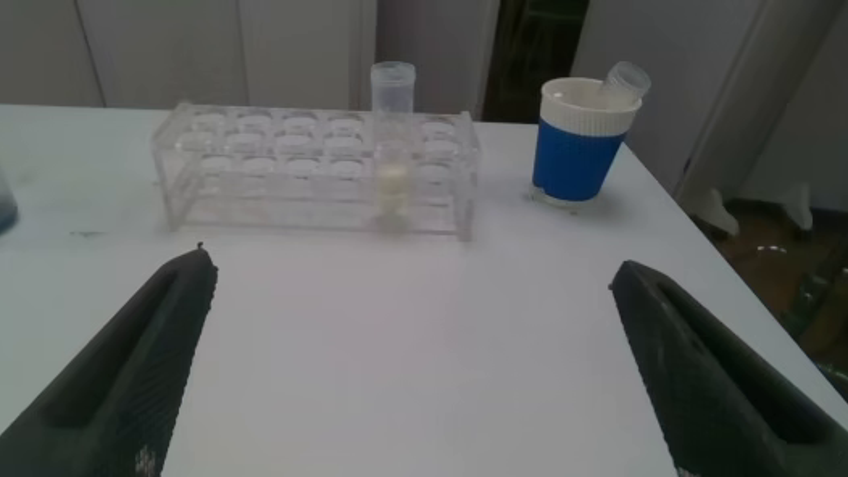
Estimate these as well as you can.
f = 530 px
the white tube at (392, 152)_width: 3.1 centimetres
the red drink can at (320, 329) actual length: no red drink can in view
